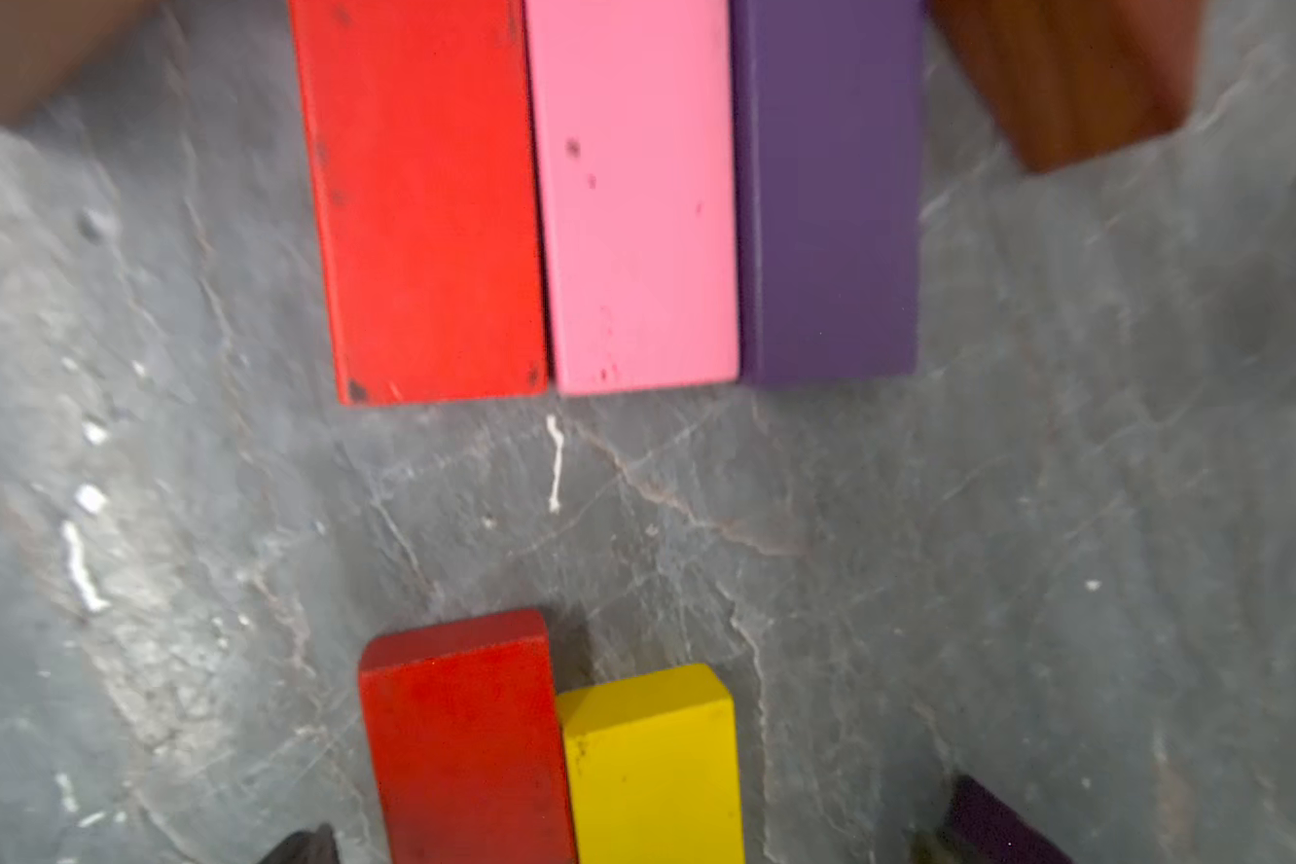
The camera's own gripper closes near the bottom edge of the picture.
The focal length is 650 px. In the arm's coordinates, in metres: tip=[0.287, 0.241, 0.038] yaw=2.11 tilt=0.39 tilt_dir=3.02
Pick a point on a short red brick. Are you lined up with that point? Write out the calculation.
Short red brick: pixel (464, 807)
Where the gripper would land: (602, 790)
Offset right in the picture ≈ -0.023 m
Offset up in the picture ≈ 0.001 m
Picture right, in the arm's axes = (cos(yaw), sin(yaw)) = (cos(2.11), sin(2.11)) = (-0.513, 0.858)
Picture up, in the arm's axes = (-sin(yaw), cos(yaw)) = (-0.858, -0.513)
Move = offset right · picture right + offset up · picture up = -0.023 · (-0.513, 0.858) + 0.001 · (-0.858, -0.513) = (0.011, -0.020) m
Goal = tip + move = (0.287, 0.241) + (0.011, -0.020) = (0.298, 0.221) m
Length of the move = √(0.011² + (-0.020)²) = 0.023 m
Lined up (within 0.02 m)? 0.023 ≥ 0.02, so no
